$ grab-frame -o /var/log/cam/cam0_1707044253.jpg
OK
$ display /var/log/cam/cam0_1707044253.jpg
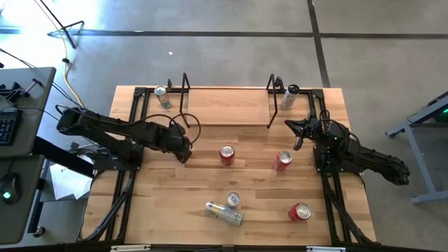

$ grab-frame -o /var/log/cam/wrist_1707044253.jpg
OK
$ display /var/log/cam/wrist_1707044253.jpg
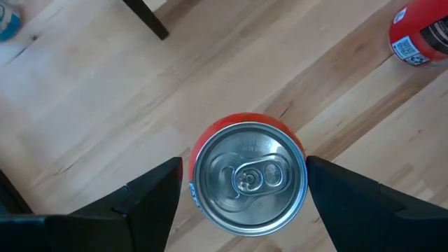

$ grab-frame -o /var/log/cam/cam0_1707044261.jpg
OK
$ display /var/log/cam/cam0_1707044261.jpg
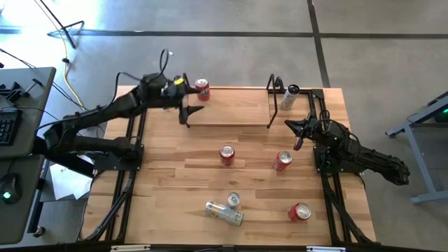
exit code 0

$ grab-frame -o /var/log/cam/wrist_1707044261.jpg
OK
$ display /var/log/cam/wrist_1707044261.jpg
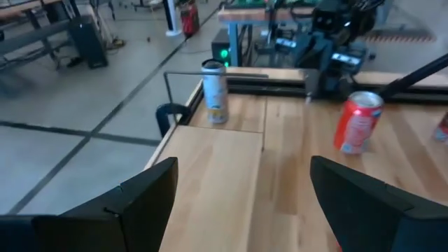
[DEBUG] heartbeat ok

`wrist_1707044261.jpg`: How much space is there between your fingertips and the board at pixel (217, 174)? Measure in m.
Approximately 0.310 meters
